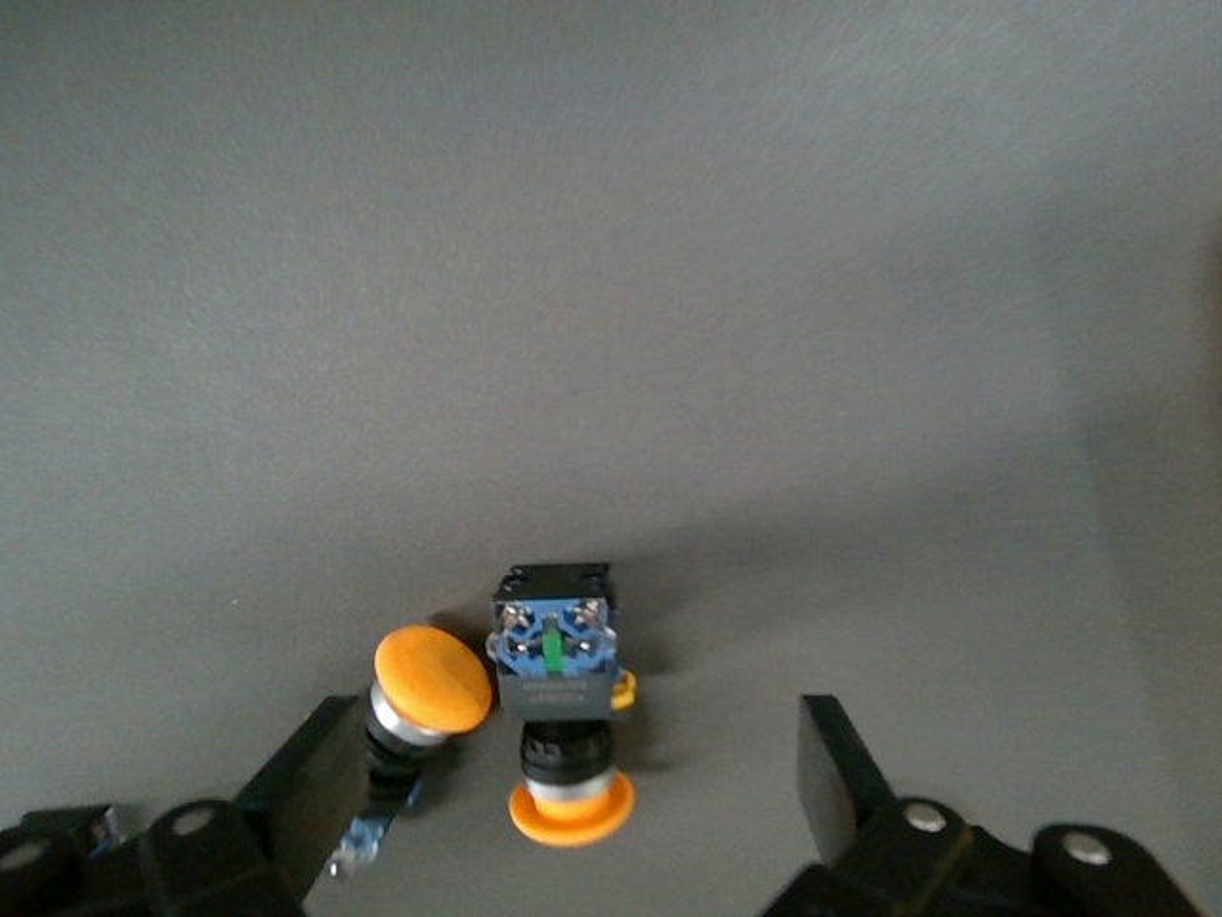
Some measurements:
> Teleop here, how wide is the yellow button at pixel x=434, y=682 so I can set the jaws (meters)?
0.039m.
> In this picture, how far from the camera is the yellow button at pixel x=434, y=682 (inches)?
8.7in.
